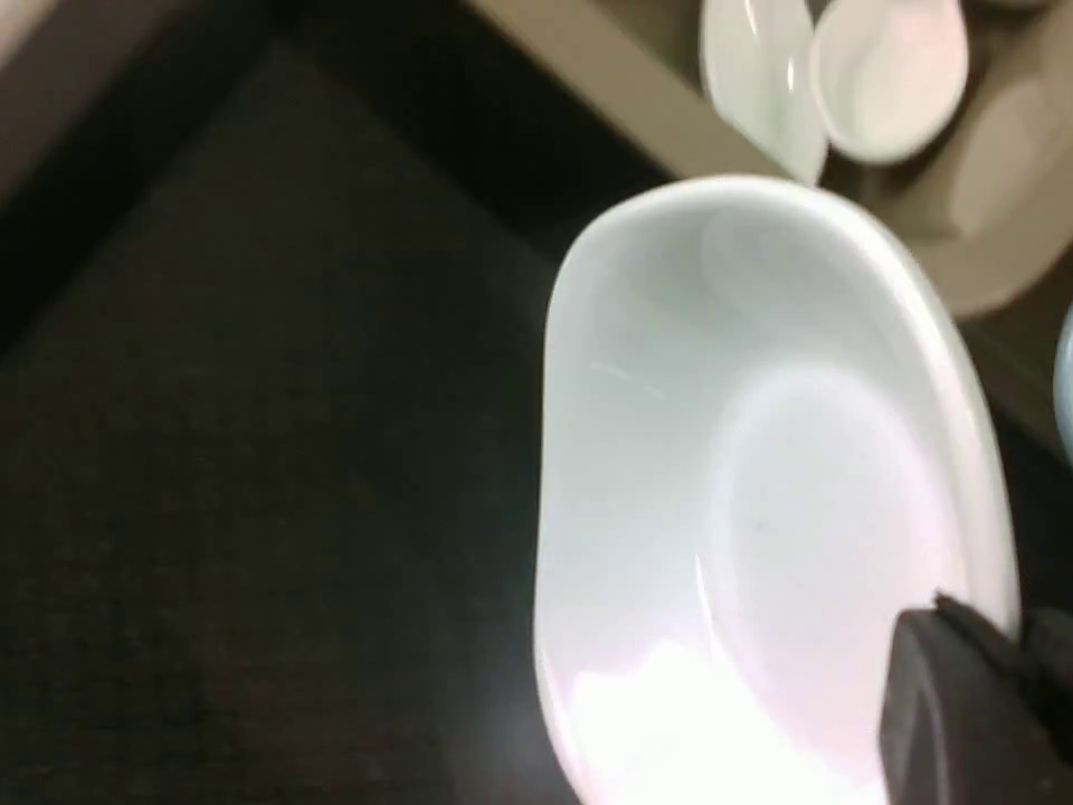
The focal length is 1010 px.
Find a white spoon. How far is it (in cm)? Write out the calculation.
Position in the image: (890, 43)
Edges: (809, 82), (966, 82)
Apparent span = 966 - 809 = 157 px
Real span ≈ 4.9 cm
Distance = focal length * real span / apparent span = 1010 * 4.9 / 157 = 31.5 cm
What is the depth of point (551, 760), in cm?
29.1
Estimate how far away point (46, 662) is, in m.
0.293
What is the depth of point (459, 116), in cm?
30.9
